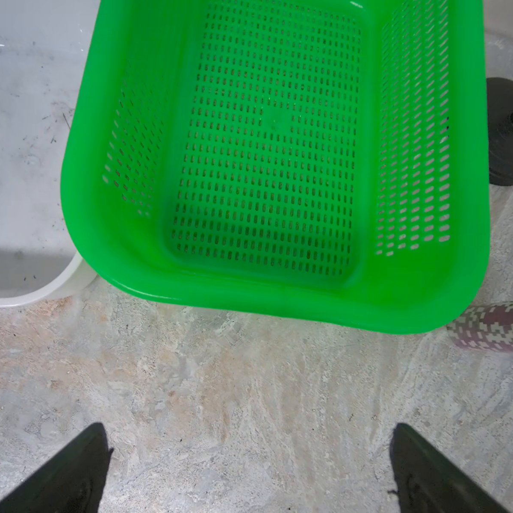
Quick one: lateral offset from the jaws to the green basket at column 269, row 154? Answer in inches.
Right 0.8 in
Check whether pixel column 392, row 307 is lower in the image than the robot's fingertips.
No
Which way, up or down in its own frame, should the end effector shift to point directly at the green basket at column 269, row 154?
Up
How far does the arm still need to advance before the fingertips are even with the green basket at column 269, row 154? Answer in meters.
~0.237 m
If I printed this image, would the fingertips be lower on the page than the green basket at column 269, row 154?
Yes
